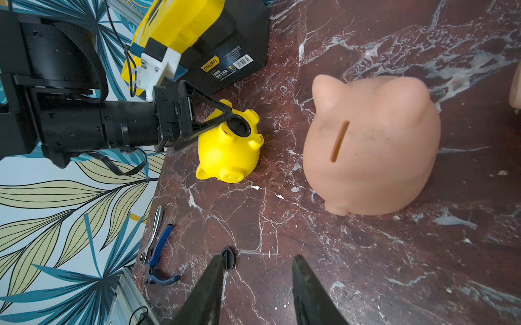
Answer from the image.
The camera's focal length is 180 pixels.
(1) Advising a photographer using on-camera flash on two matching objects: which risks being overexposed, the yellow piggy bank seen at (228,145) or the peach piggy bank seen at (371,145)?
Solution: the peach piggy bank
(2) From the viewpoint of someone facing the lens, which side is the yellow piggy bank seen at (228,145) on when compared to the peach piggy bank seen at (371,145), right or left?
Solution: right
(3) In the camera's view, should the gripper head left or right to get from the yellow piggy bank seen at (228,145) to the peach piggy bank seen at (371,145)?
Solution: right
